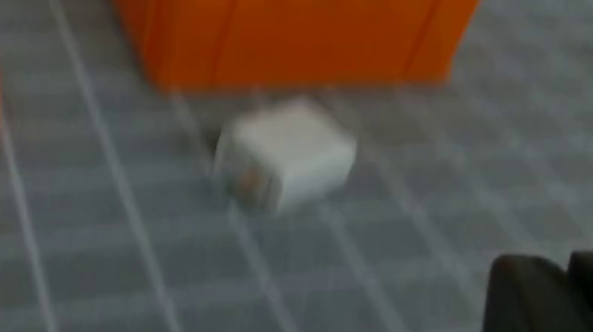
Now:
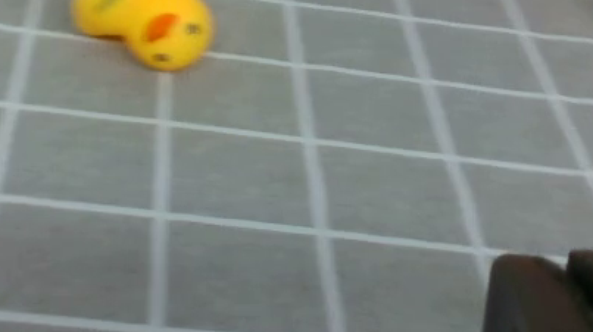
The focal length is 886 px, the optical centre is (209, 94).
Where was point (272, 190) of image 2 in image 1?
out of view
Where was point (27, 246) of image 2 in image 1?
out of view
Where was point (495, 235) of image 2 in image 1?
out of view
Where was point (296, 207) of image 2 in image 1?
out of view
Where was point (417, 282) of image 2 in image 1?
out of view
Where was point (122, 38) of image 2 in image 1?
out of view
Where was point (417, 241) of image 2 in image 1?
out of view
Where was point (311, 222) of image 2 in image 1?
out of view
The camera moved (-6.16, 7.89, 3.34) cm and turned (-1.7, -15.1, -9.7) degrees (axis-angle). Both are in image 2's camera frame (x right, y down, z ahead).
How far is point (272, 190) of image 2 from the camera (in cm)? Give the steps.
Same point in image 1: out of view, so can't triangulate
Depth by eye ≈ 27.1 cm
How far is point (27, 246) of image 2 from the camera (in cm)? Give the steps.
Same point in image 1: out of view, so can't triangulate
Depth by eye ≈ 24.1 cm
